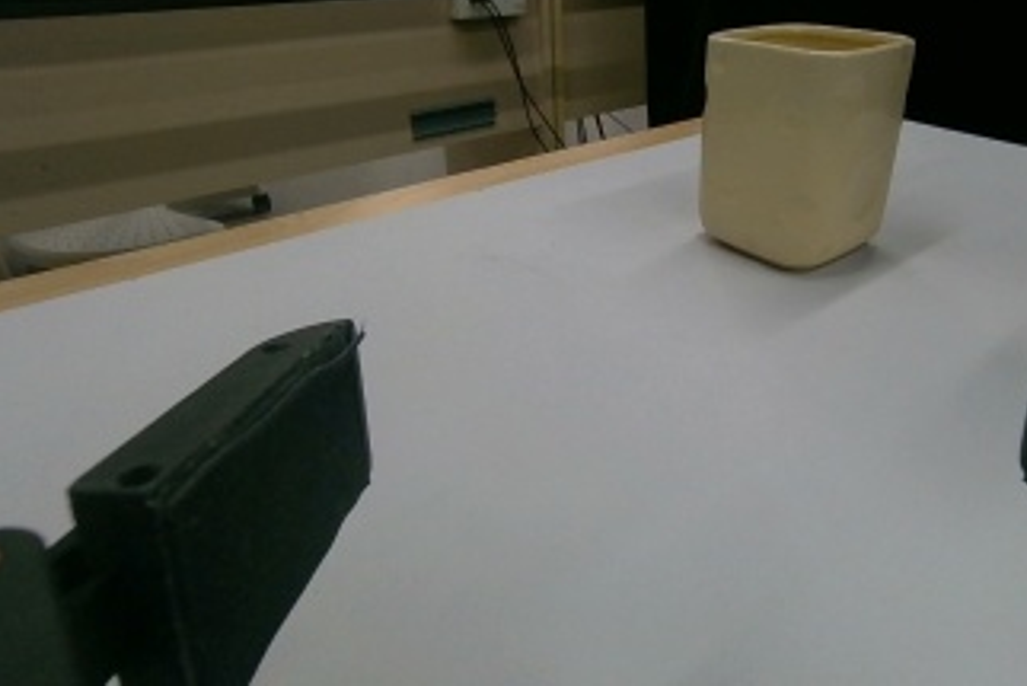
> Which would the camera see as farther away: the cup or the white desk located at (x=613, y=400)? Tell me briefly.
the cup
> Estimate the cup's real width, not how big it looks in the image. Tell me briefly.
Just about 9.6 cm.
